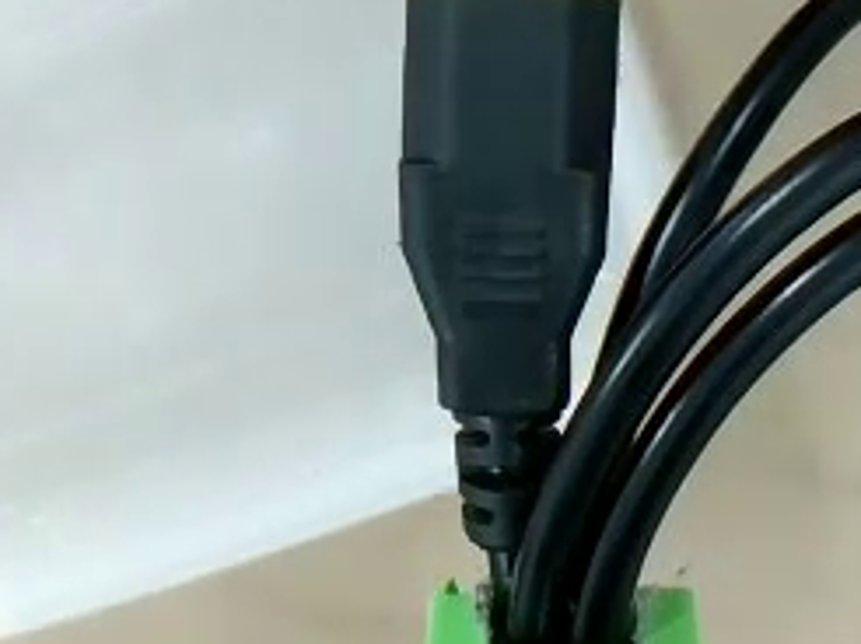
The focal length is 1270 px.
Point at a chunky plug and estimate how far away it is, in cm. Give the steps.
Position in the image: (502, 204)
Edges: (414, 279), (589, 285)
Size in the image = sqrt((589 - 414)^2 + (285 - 279)^2) = 175 px
Physical size ≈ 1.8 cm
Distance = focal length * physical size / size in the image = 1270 * 1.8 / 175 = 13.1 cm
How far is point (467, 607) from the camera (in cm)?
14.1
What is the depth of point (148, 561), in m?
0.31
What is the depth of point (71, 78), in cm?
37.9
